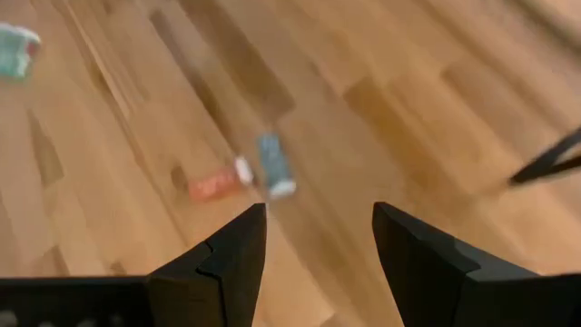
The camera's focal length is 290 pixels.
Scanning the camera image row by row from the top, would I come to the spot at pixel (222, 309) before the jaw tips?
no

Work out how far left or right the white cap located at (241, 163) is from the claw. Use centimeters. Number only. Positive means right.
-6.8

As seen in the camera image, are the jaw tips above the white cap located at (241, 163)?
no

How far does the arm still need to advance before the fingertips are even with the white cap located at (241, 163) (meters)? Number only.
0.187

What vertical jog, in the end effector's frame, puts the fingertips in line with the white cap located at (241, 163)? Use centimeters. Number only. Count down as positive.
5.1

